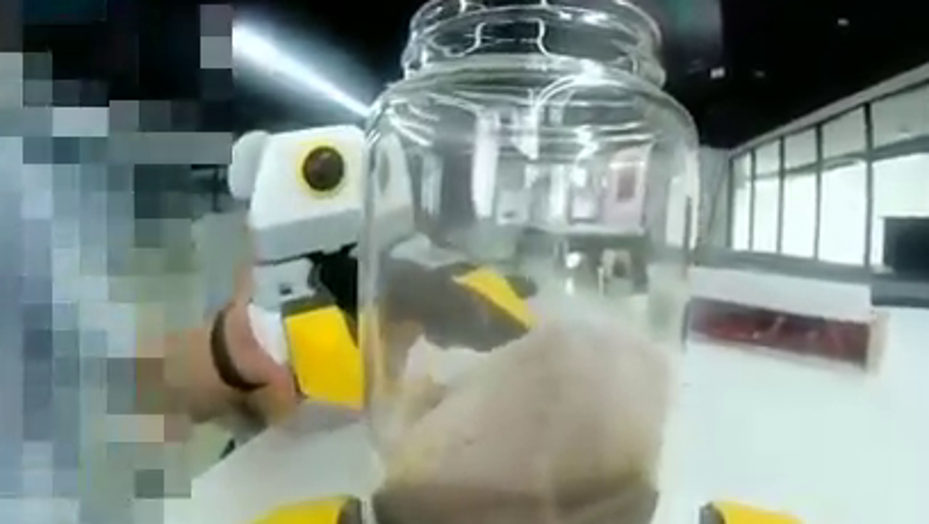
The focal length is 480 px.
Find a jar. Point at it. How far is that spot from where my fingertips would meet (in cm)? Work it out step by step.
Where the fingertips would meet: at (568, 479), depth ≈ 12.8 cm
Jar: at (531, 151), depth ≈ 7.7 cm
Ahead = object depth - fingertip depth = 7.7 - 12.8 = -5.1 cm
Right of the fingertips ≈ -1.1 cm
Down from the fingertips ≈ -7.7 cm
Total distance = √(ahead² + right² + down²) = √((-5.1)² + (-1.1)² + (-7.7)²) = 9.3 cm
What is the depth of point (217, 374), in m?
0.275
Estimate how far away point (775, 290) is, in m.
0.488
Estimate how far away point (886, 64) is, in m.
2.953
